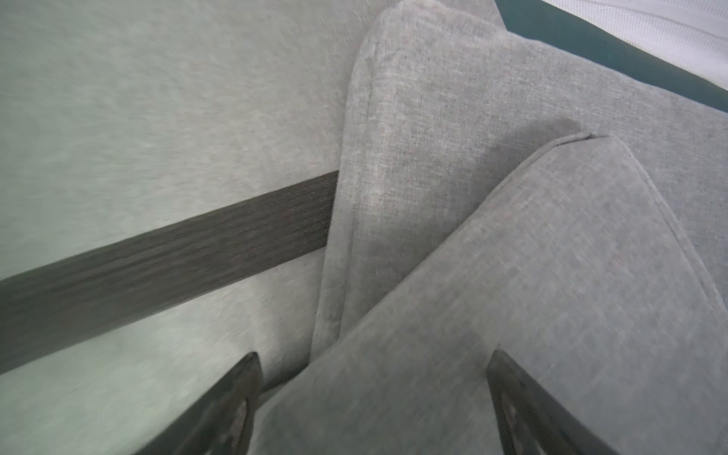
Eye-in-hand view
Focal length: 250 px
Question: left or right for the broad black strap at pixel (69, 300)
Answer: left

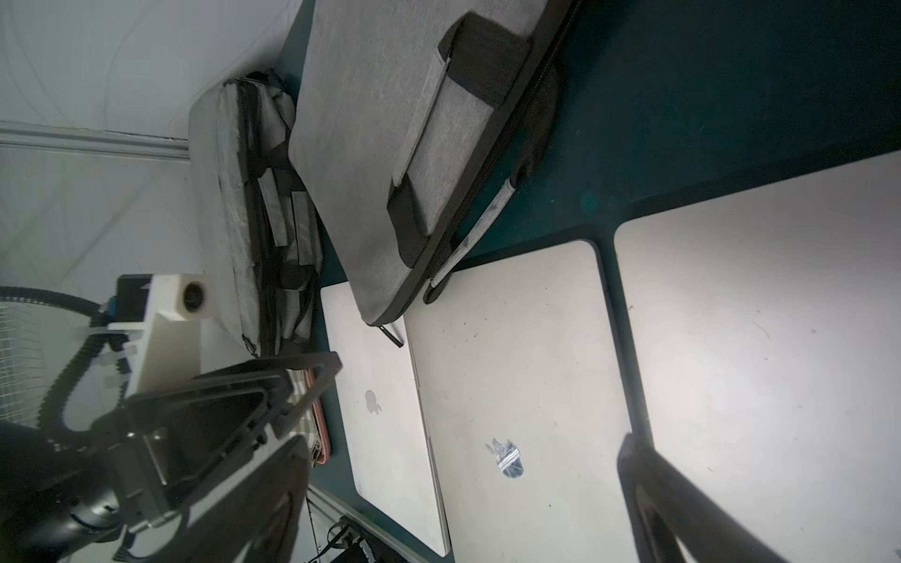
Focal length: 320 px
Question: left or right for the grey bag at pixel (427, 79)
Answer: left

